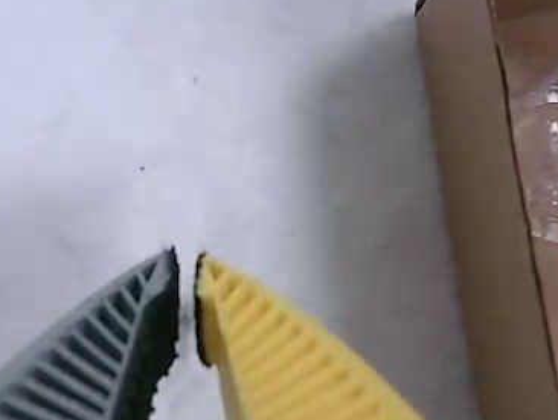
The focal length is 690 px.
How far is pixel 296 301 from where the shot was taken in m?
0.166

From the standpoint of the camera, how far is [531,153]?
0.556 feet

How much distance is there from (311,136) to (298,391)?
0.281 ft

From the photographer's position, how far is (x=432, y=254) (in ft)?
0.553

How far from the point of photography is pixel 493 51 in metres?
0.128

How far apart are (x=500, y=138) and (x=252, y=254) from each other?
64 millimetres

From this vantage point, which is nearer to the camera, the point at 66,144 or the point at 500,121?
the point at 500,121

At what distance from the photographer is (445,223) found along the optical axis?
6.67 inches

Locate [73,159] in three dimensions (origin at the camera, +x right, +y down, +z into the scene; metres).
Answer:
(-0.050, -0.012, 0.165)

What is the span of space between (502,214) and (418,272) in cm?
3.9

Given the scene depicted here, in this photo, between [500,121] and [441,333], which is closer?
[500,121]

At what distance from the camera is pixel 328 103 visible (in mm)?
171

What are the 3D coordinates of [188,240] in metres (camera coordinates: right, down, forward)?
(-0.022, 0.007, 0.165)

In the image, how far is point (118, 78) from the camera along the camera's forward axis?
16.8 centimetres

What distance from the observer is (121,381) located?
3.67 inches

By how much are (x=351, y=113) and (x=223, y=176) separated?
3.5cm

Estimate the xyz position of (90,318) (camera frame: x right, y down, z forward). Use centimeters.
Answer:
(-2.9, 1.7, 10.6)

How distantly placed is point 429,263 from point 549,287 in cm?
2.8

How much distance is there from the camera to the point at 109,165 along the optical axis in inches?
6.51

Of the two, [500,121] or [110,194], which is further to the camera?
[110,194]

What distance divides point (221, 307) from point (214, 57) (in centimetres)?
7.8
